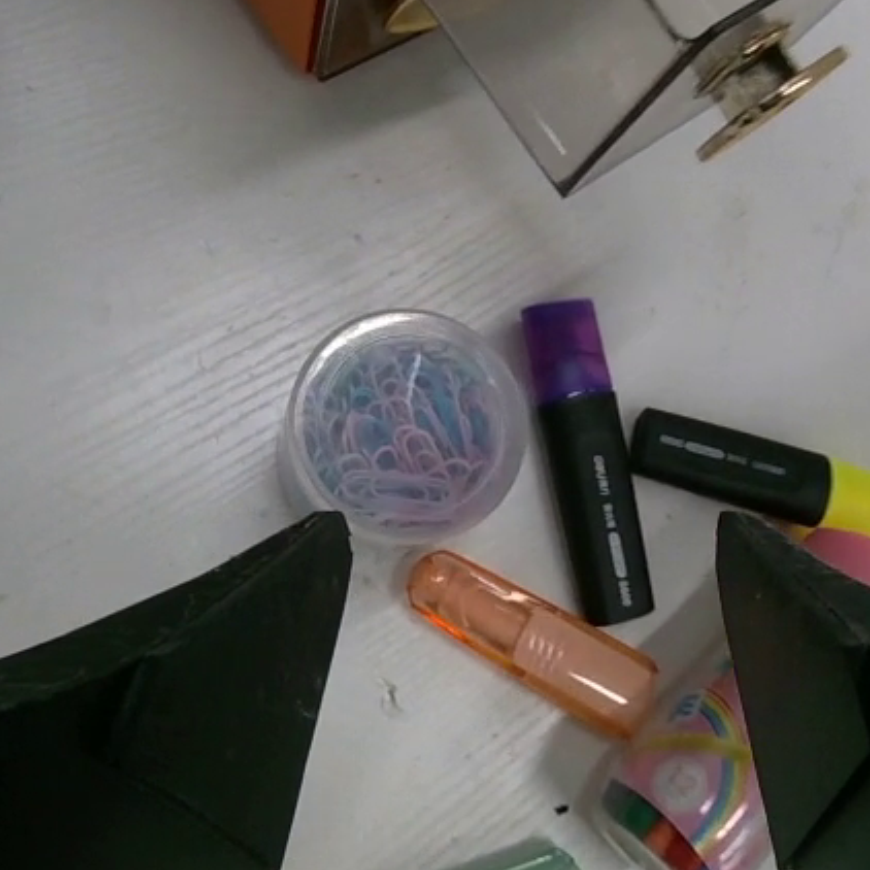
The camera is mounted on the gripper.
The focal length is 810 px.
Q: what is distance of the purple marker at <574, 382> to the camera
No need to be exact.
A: Measured from the camera, the purple marker at <574, 382> is 26 centimeters away.
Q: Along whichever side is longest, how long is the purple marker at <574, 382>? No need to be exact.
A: The span of the purple marker at <574, 382> along its longest direction is 10 centimeters.
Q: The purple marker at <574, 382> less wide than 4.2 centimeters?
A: Yep
